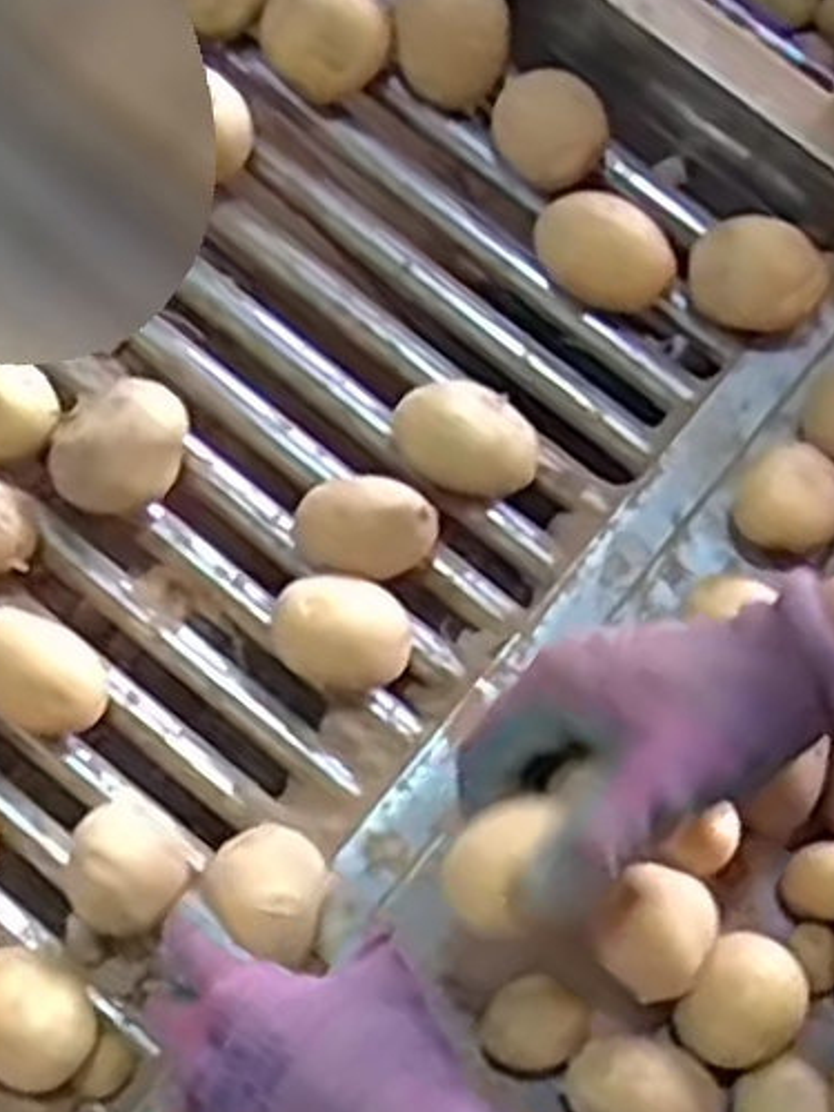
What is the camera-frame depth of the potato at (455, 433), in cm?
57.6
